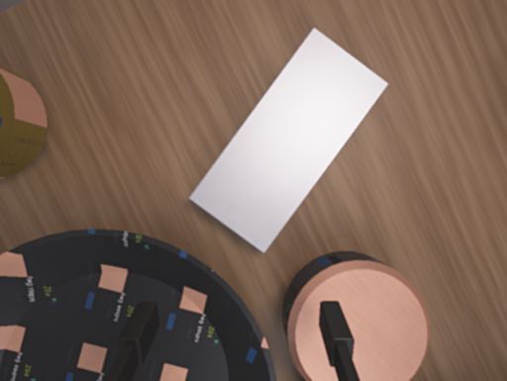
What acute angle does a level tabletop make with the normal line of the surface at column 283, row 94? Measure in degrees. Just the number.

90

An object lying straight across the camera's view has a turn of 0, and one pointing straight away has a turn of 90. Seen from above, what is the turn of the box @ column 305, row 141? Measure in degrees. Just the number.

54

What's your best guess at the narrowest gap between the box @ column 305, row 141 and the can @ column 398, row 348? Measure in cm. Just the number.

2.8

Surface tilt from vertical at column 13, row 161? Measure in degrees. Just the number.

0

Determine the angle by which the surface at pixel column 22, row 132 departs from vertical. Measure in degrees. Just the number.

0

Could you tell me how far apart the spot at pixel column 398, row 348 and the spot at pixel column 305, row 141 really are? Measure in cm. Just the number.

13.4

